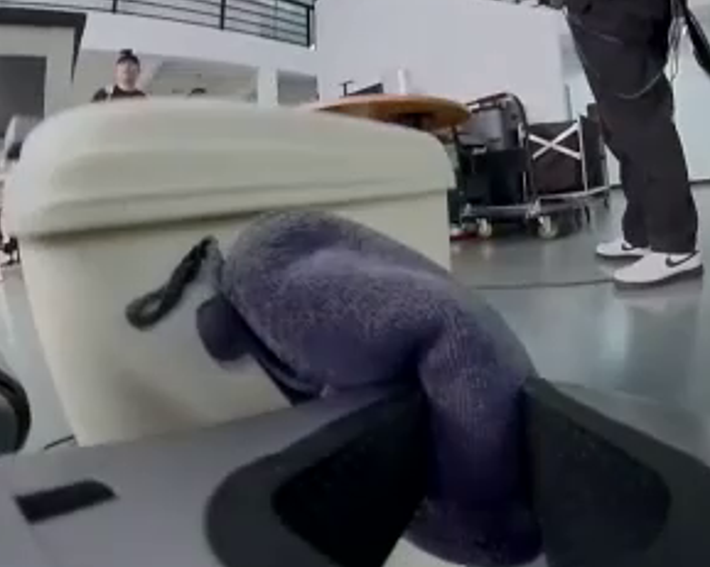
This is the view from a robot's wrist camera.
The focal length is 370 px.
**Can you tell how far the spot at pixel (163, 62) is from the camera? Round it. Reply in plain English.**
Looks like 15 ft.

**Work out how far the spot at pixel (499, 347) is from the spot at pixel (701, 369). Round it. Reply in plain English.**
It's about 2 ft.

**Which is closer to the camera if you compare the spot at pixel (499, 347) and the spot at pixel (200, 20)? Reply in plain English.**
The spot at pixel (499, 347) is closer.

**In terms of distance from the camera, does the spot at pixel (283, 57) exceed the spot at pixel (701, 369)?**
yep

